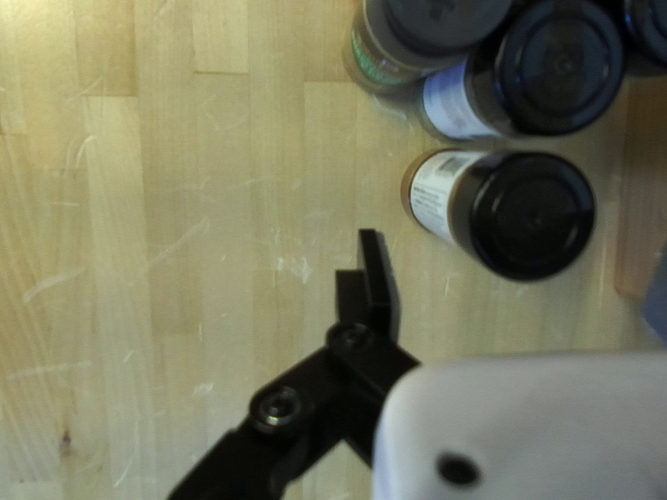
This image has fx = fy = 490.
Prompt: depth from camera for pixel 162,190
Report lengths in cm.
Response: 25.7 cm

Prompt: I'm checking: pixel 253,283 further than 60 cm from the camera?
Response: no

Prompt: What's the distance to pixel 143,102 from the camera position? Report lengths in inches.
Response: 9.7 in

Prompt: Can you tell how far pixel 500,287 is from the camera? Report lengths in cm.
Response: 28.5 cm

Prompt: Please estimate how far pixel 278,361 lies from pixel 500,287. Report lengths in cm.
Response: 13.6 cm

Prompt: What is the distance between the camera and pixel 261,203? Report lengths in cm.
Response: 26.3 cm

